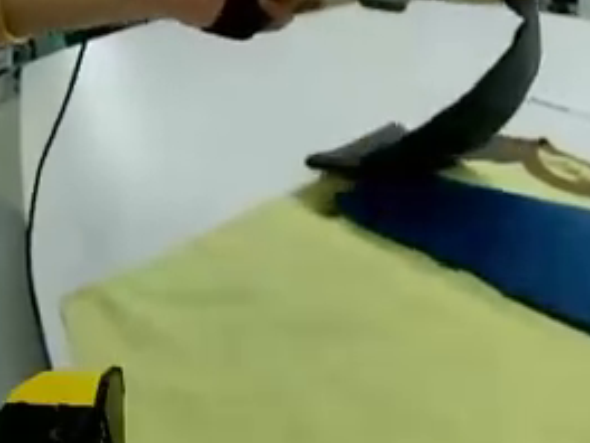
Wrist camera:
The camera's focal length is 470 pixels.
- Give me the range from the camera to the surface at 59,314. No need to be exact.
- 0.33 meters
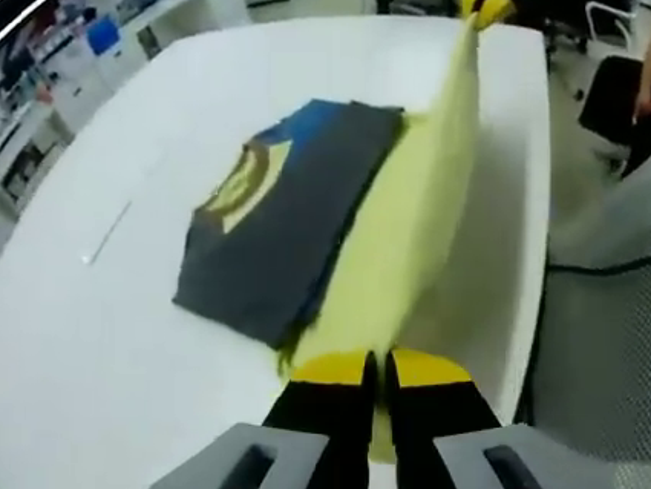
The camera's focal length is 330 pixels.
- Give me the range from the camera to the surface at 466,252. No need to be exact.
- 0.28 meters
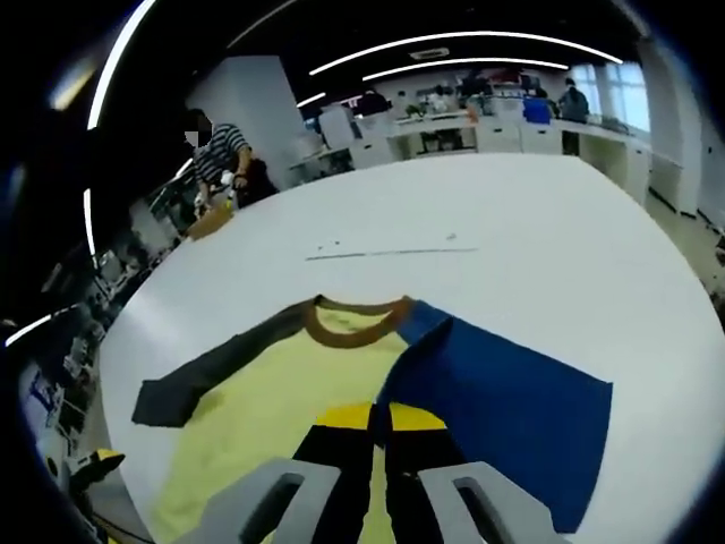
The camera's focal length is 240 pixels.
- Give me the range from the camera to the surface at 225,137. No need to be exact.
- 1.04 meters
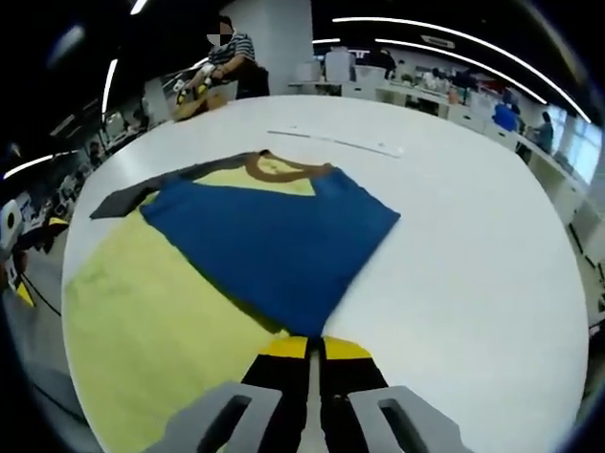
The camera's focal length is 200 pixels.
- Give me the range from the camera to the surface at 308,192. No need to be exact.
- 0.22 meters
